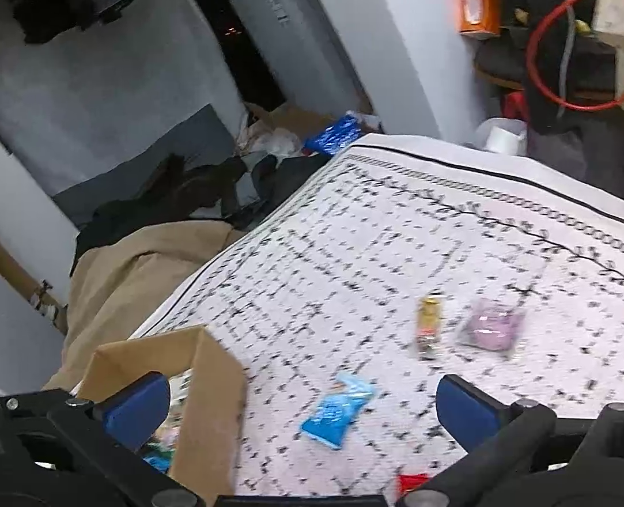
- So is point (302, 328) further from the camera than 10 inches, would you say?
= Yes.
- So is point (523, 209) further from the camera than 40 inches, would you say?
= No.
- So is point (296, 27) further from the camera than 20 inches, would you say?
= Yes.
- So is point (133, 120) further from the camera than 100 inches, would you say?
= No.
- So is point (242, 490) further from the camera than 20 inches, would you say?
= No.
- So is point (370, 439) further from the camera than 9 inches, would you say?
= Yes.
